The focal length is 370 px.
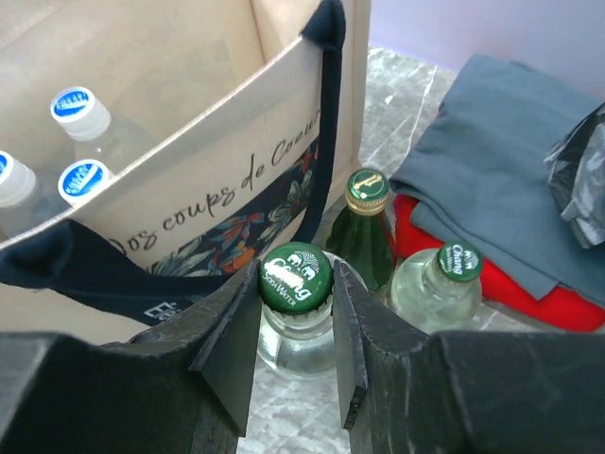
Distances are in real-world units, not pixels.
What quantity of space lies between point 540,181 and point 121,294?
388 millimetres

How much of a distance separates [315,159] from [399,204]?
5.13 inches

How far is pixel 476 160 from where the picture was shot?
0.398 meters

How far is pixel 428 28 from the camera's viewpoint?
1.639 feet

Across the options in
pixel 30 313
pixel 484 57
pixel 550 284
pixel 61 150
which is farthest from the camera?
pixel 484 57

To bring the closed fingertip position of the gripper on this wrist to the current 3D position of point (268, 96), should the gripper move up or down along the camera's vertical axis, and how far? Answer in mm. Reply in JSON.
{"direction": "up", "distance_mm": 86}

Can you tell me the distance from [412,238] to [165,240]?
0.791 ft

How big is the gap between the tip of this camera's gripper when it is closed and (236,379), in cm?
6.1

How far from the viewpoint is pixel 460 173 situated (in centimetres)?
39.4

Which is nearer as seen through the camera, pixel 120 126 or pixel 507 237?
pixel 120 126

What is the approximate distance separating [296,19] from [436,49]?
0.297 meters

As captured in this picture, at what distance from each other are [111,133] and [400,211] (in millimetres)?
277

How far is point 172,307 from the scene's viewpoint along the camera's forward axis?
0.285 m

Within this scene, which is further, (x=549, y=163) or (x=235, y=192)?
(x=549, y=163)

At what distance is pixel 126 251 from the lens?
223 mm

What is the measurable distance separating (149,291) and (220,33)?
0.836 feet

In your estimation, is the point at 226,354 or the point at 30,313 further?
the point at 30,313

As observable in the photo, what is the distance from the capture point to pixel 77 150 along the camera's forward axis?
0.268m

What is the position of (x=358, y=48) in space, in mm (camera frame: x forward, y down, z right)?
(293, -140, 39)

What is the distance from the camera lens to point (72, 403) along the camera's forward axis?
0.036 meters

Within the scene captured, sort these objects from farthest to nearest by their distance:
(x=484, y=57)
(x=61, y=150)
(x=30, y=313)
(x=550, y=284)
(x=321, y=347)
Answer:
(x=484, y=57)
(x=550, y=284)
(x=61, y=150)
(x=30, y=313)
(x=321, y=347)

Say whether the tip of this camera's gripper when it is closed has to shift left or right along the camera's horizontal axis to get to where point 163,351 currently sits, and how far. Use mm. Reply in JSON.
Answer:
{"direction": "left", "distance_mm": 19}

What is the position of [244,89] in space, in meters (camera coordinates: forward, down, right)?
(0.176, -0.064, -0.031)

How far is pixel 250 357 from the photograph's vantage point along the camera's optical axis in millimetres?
111

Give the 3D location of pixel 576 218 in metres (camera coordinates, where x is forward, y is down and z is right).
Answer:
(0.274, -0.005, 0.198)

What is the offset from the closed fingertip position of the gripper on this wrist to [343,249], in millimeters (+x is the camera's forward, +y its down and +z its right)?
(140, 0, 32)

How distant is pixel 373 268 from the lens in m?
0.302
